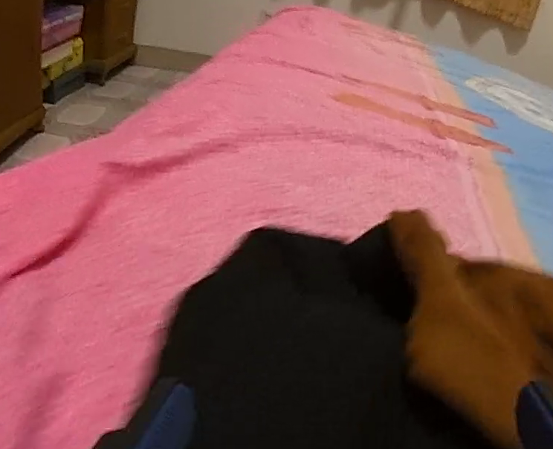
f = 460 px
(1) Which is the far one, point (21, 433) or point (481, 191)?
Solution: Point (481, 191), I'd say.
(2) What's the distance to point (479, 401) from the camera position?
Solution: Roughly 148 millimetres from the viewpoint.
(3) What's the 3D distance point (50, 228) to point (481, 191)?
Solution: My estimate is 409 millimetres.
